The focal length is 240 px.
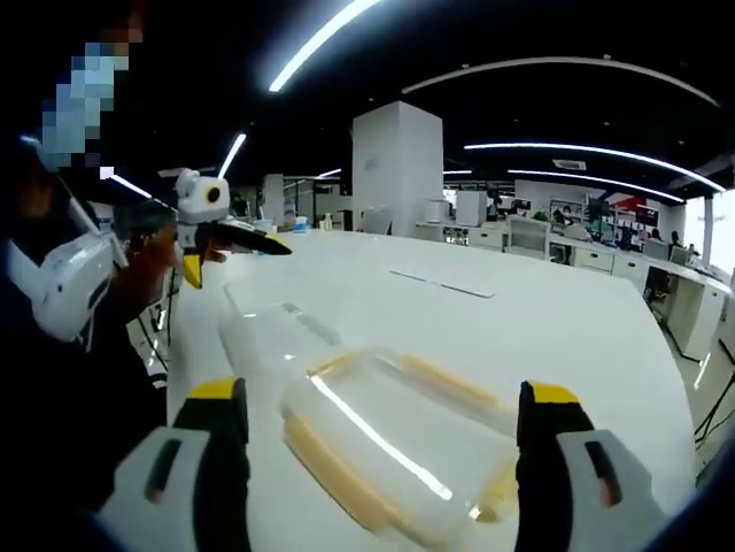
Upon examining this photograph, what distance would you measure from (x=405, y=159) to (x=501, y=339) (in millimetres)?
3130

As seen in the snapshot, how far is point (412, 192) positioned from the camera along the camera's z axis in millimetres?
3123

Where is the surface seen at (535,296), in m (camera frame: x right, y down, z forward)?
(0.363, 0.038, 0.480)

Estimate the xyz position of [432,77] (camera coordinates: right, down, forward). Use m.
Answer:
(0.665, -2.550, 2.216)

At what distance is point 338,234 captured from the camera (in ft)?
5.63

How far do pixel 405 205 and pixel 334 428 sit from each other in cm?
312.5

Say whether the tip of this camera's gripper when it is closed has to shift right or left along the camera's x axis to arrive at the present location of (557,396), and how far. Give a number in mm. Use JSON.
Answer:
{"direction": "right", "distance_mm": 66}

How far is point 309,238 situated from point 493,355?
1.41m

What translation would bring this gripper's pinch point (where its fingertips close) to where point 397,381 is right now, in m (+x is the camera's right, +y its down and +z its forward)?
(0.009, 0.055, 0.121)

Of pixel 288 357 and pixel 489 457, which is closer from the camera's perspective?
pixel 489 457

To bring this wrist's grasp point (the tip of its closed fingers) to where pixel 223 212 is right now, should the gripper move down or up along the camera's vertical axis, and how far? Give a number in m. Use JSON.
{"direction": "up", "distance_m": 0.158}

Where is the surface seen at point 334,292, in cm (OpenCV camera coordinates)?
(-9.9, 2.9, 52.9)

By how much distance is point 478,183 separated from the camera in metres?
5.55

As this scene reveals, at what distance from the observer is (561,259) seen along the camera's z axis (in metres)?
2.39

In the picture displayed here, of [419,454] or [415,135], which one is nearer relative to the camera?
[419,454]

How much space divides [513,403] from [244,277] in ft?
2.39

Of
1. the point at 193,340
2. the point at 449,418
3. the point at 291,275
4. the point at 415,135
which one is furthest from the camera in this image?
the point at 415,135

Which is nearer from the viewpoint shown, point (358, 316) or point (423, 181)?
point (358, 316)

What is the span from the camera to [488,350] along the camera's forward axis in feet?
0.98

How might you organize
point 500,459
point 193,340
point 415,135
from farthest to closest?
point 415,135 > point 193,340 > point 500,459

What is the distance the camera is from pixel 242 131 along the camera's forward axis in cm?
345.9

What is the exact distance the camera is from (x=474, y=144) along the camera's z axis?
4.24 m

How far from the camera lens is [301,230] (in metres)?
1.87

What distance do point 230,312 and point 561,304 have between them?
0.70 meters

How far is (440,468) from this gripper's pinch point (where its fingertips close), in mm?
96

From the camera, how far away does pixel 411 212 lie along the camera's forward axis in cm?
316.9

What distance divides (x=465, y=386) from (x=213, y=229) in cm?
39.7
